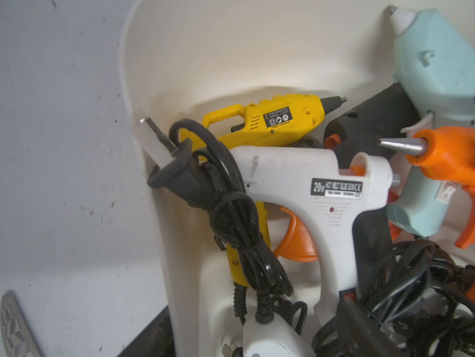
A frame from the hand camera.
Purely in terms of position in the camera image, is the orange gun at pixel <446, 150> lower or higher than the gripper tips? higher
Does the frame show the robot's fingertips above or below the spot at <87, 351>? above
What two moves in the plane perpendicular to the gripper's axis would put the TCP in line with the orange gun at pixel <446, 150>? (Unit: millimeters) right by 92, up by 61
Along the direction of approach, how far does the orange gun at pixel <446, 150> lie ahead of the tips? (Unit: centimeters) 2.5
